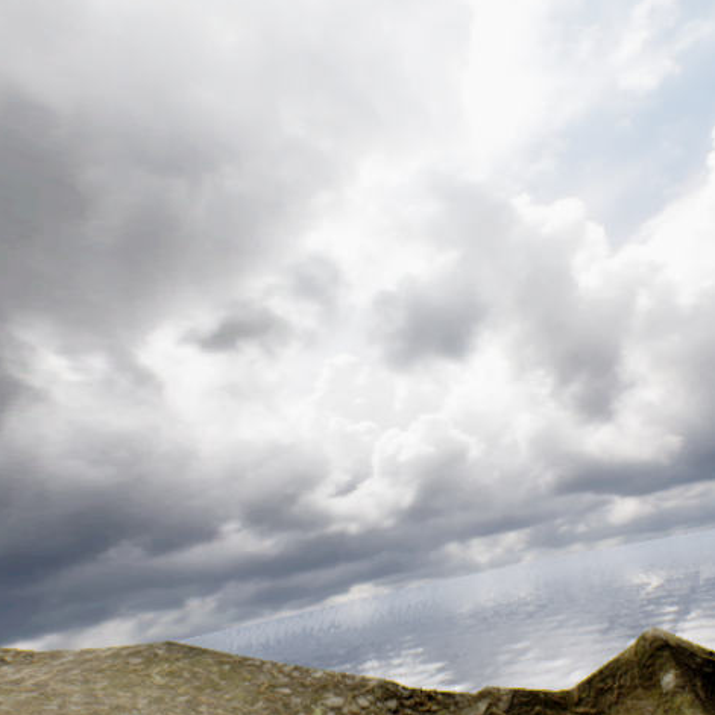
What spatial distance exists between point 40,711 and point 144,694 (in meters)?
5.83

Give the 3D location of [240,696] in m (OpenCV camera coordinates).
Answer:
(-6.22, 19.01, 26.13)

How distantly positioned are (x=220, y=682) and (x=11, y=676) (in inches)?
495

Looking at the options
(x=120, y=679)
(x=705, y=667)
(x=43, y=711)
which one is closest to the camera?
(x=43, y=711)

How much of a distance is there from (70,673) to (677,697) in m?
32.8

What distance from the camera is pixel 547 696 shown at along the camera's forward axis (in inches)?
987

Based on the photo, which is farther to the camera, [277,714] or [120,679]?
[120,679]

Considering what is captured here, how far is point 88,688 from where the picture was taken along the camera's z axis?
79.3ft

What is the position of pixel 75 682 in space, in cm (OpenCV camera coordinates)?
(-1398, 1674, 2490)

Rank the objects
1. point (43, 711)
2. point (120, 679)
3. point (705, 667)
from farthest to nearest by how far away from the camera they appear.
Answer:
point (120, 679) > point (705, 667) > point (43, 711)

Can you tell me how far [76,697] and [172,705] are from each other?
413cm

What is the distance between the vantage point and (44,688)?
76.1 ft

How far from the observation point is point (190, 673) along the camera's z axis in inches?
1115

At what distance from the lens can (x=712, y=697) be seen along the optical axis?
2055 centimetres

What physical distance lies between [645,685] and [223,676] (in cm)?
2364

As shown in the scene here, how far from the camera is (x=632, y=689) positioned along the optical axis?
22.7 m

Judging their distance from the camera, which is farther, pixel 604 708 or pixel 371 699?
pixel 371 699

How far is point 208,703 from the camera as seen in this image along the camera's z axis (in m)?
24.5

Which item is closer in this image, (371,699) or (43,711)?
(43,711)

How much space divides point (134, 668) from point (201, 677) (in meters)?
3.96

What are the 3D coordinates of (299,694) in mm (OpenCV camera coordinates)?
(-3077, 19552, 26634)

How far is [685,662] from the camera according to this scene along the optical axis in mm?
22586

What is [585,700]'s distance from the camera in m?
24.0
